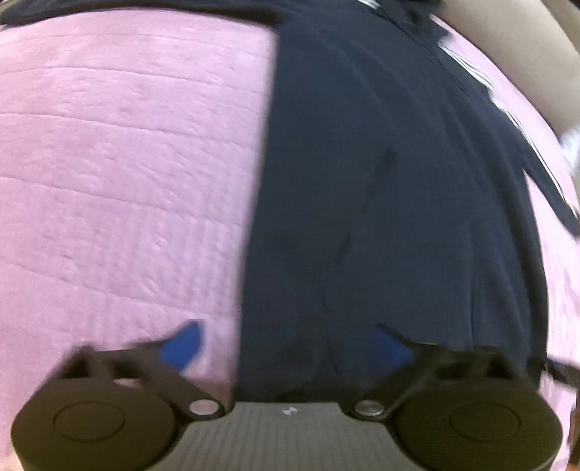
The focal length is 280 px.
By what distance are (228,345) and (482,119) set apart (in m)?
0.542

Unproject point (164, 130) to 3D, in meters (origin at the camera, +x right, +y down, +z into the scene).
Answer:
(-0.103, -0.089, 0.204)

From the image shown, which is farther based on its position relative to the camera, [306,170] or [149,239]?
[306,170]

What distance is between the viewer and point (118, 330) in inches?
6.02

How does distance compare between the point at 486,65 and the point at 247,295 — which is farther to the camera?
the point at 486,65

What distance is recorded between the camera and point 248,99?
23.7 cm

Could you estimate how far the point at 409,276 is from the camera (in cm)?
23.4

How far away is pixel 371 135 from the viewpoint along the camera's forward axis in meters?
0.265

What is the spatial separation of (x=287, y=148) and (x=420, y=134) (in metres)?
0.181

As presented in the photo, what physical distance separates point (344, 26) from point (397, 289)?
0.374 meters

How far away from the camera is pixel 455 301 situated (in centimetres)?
24.6

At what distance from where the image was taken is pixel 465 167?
0.319 meters

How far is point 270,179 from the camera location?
217 millimetres

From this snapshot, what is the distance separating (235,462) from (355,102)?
311 mm

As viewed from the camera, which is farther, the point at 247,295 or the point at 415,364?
the point at 247,295

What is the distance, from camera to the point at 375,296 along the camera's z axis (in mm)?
216

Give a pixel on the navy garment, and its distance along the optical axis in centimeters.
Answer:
[383, 185], 25.1 centimeters

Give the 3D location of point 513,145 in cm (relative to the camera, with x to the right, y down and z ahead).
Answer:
(46.4, -19.8, 42.6)
